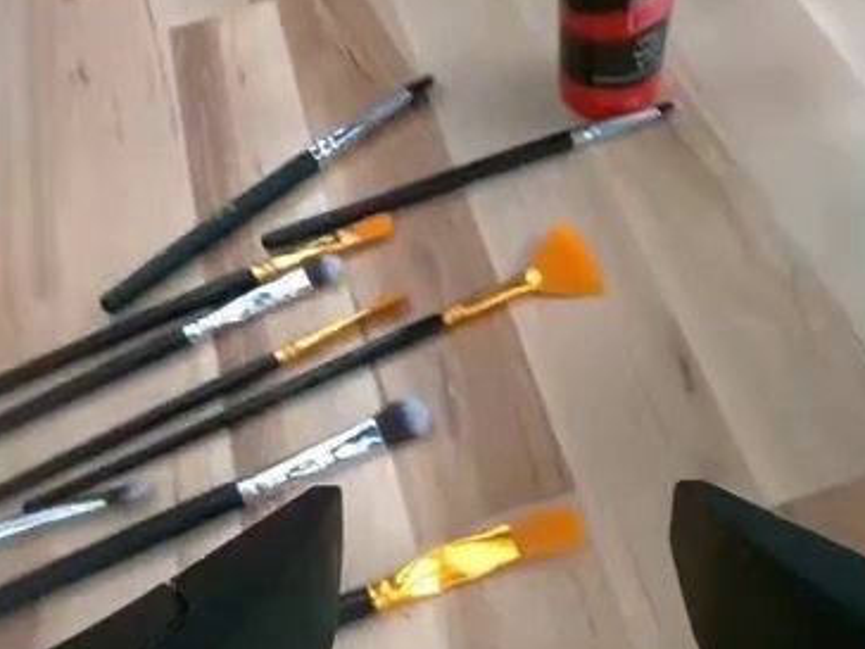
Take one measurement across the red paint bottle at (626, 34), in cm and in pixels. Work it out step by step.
Actual span ≈ 3.1 cm
Edges: (562, 34), (666, 34)
Span in the image = 666 - 562 = 104 px
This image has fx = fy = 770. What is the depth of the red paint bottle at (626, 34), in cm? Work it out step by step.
Distance = focal length × actual span / span in the image = 770 × 3.1 / 104 = 23.0 cm
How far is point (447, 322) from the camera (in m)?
0.225
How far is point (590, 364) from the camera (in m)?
0.215
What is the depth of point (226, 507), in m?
0.206
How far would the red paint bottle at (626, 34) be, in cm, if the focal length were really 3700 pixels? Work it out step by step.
Distance = focal length × actual span / span in the image = 3700 × 3.1 / 104 = 110.3 cm
